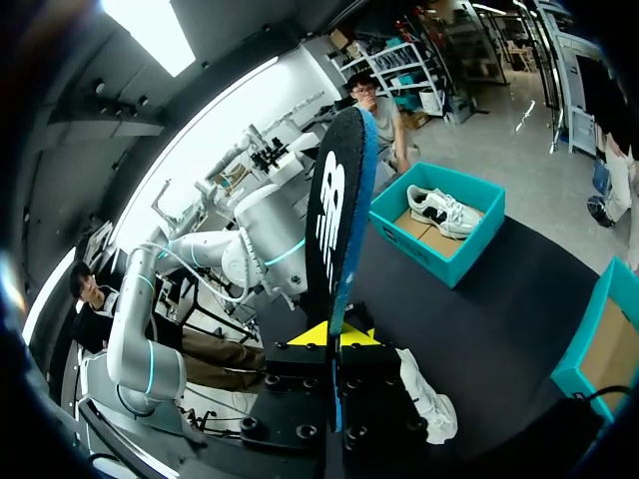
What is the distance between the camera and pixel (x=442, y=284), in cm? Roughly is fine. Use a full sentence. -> The distance between the lens and pixel (x=442, y=284) is 54 cm.
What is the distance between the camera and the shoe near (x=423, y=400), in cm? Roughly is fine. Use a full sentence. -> The distance between the lens and the shoe near (x=423, y=400) is 31 cm.
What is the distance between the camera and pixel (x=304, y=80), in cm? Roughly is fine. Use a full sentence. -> The distance between the lens and pixel (x=304, y=80) is 355 cm.
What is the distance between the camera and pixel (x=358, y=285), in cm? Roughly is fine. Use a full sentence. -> The distance between the lens and pixel (x=358, y=285) is 71 cm.
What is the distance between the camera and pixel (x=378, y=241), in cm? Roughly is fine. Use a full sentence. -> The distance between the lens and pixel (x=378, y=241) is 78 cm.
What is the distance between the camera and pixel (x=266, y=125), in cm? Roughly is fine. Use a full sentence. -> The distance between the lens and pixel (x=266, y=125) is 373 cm.
